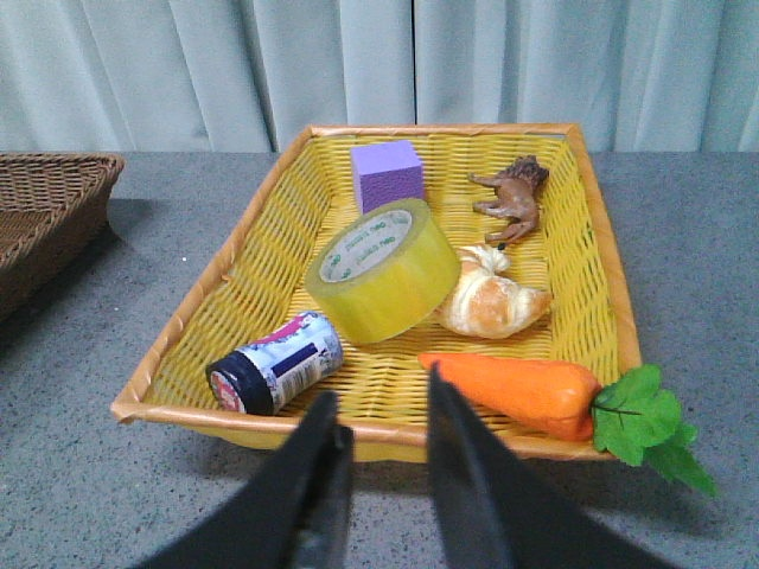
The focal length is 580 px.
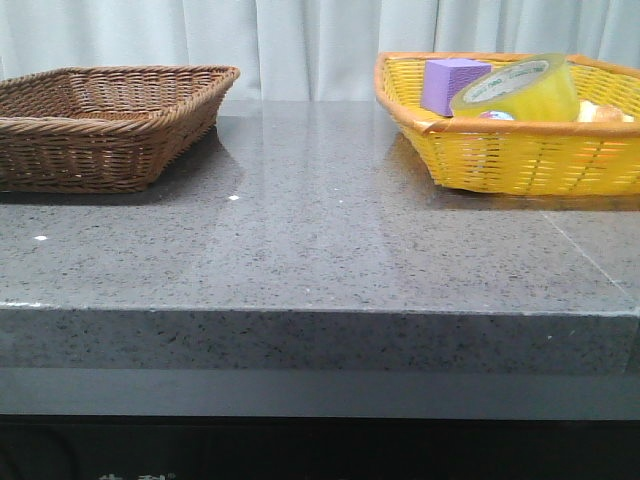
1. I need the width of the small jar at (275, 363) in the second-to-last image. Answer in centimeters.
4.3 centimetres.
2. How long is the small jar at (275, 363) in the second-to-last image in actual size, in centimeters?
8.6 centimetres.
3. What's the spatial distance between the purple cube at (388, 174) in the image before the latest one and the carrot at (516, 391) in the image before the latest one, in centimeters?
26.8 centimetres.
